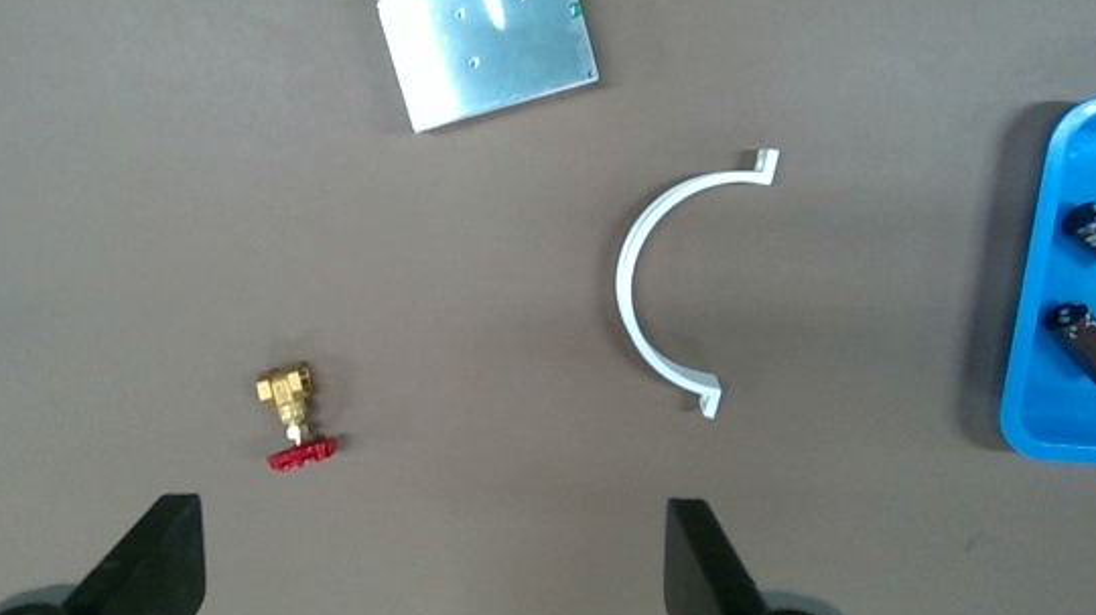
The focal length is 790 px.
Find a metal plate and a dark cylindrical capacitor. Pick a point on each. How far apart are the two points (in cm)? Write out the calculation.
Metal plate: pixel (488, 33), depth ≈ 52.5 cm
Dark cylindrical capacitor: pixel (1070, 321), depth ≈ 55.7 cm
Offset across the image ≈ 46.0 cm
Depth offset = 55.7 - 52.5 = 3.2 cm
Total distance = sqrt(offset across the image^2 + depth offset^2) = sqrt(46.0^2 + 3.2^2) = 46.1 cm
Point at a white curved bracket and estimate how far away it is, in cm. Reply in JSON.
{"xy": [695, 382], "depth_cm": 57.2}
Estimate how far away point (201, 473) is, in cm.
61.8
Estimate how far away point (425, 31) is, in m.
0.526
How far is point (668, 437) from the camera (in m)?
0.606
